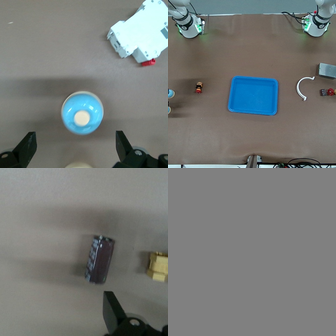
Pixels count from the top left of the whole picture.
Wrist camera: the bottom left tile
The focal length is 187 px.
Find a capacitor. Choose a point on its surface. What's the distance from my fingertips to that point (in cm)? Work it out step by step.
Where the fingertips would meet: pixel (48, 301), depth ≈ 16.4 cm
Capacitor: pixel (99, 259), depth ≈ 24.7 cm
Ahead = object depth - fingertip depth = 24.7 - 16.4 = 8.3 cm
Right of the fingertips ≈ 6.3 cm
Down from the fingertips ≈ -2.4 cm
Distance = √(ahead² + right² + down²) = √(8.3² + 6.3² + (-2.4)²) = 10.7 cm
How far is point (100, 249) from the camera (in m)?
0.245
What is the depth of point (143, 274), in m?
0.274
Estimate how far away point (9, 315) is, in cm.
30.0
